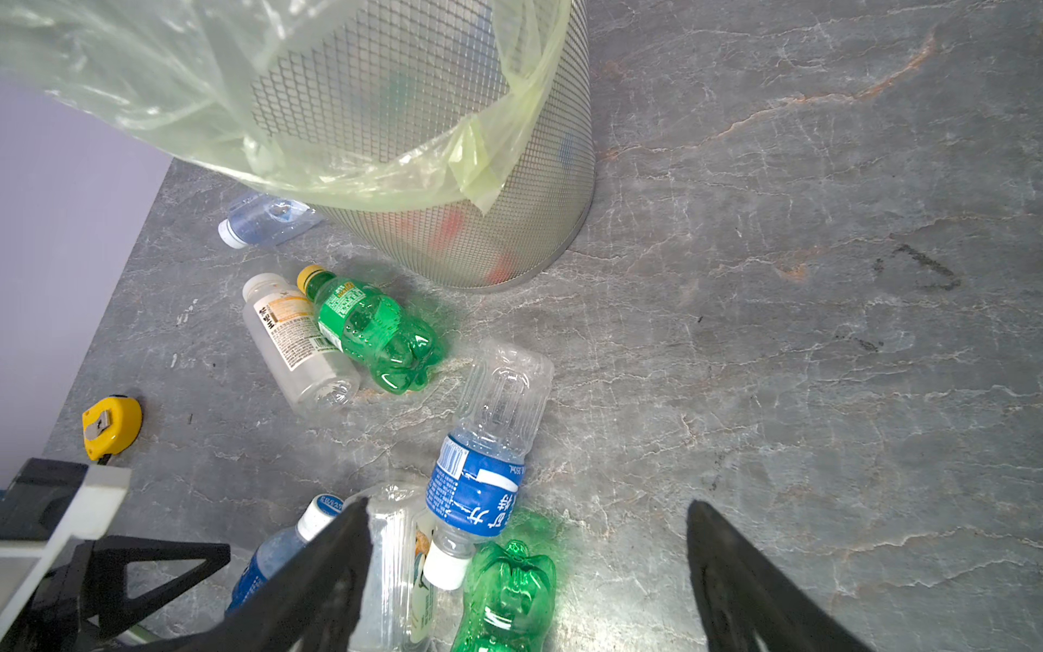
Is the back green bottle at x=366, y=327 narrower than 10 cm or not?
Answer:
yes
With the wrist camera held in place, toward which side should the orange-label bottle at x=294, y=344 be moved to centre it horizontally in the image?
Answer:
right
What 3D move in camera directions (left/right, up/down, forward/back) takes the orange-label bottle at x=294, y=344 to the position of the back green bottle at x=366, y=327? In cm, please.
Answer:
right: 7.2 cm, up: 1.5 cm, back: 1.9 cm
